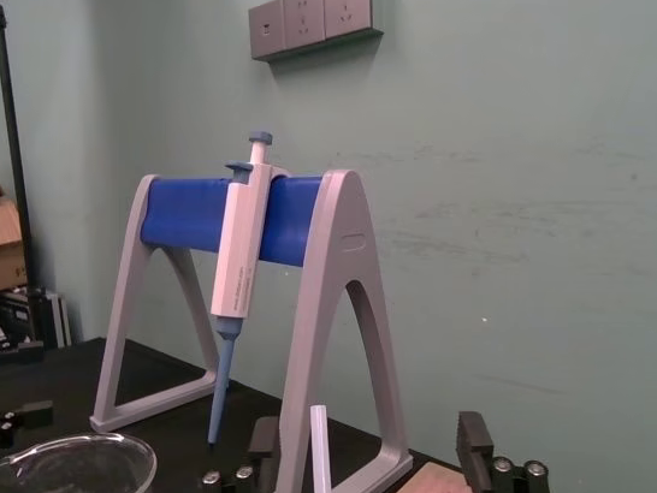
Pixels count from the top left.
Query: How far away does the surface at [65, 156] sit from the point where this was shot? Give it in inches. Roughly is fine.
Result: Approximately 57 in.
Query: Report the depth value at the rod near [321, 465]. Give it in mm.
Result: Approximately 181 mm.
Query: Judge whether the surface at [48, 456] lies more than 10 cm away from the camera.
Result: Yes.
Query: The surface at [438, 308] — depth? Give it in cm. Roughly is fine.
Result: Approximately 73 cm.
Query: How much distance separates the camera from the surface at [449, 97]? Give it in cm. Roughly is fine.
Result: Approximately 68 cm.
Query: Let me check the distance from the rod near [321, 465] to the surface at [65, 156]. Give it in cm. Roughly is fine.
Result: Approximately 155 cm.
